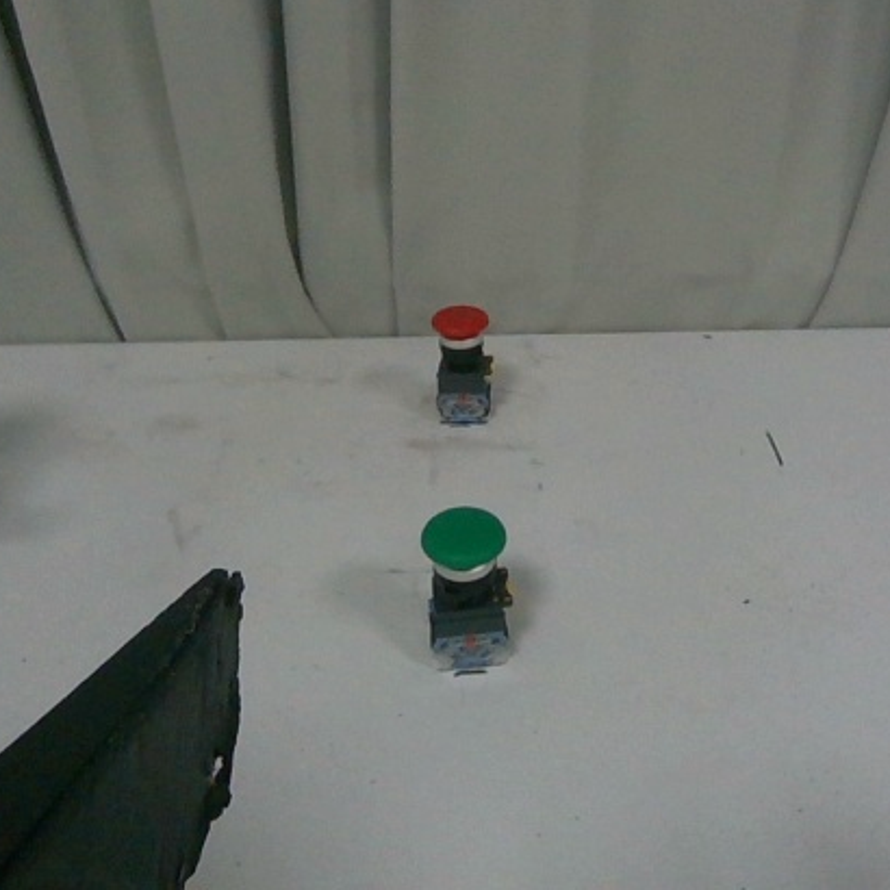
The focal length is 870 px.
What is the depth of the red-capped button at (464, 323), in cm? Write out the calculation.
Physical size ≈ 3.6 cm
Opposite edges: (433, 323), (487, 323)
Apparent size = 487 - 433 = 54 px
Distance = focal length · physical size / apparent size = 870 · 3.6 / 54 = 58.0 cm
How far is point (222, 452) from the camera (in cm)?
58.0
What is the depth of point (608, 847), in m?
0.342
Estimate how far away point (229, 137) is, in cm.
58.9
